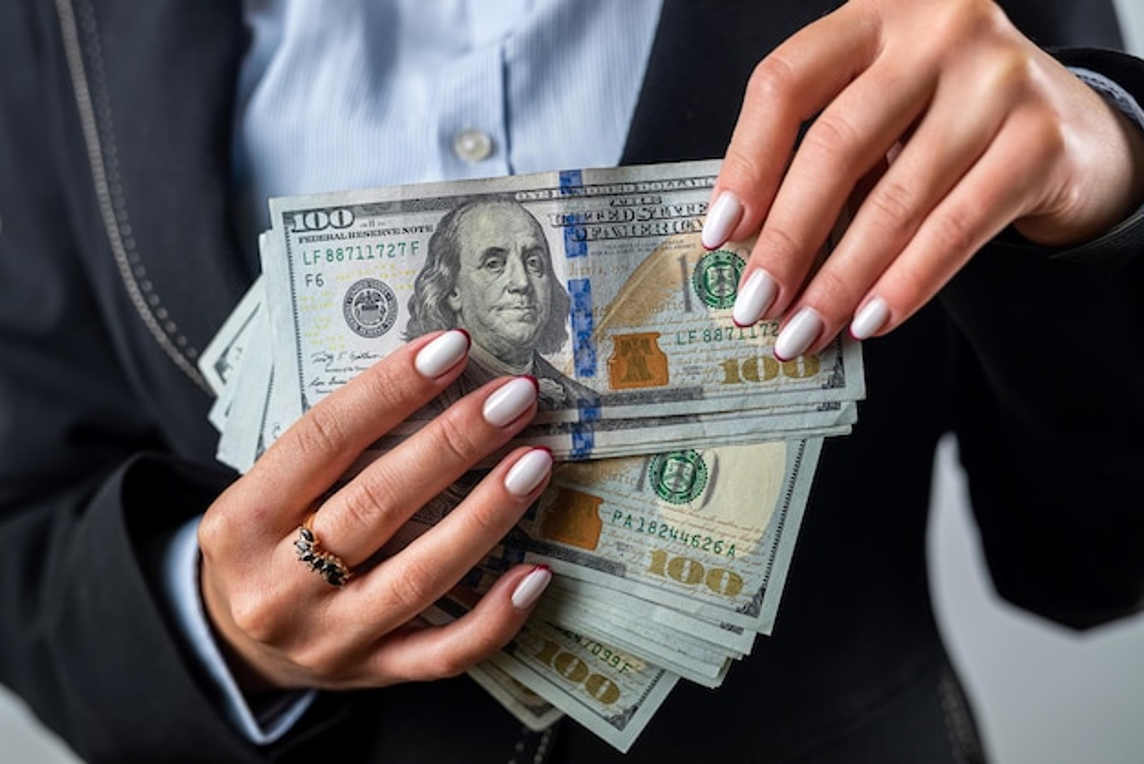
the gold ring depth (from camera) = 45.9 cm.
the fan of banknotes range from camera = 46.4 cm.
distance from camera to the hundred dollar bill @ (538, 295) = 46.6 cm.
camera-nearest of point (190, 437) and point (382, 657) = Point (382, 657).
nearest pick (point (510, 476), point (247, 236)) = Point (510, 476).
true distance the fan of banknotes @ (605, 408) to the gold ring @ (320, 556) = 8.5 cm.
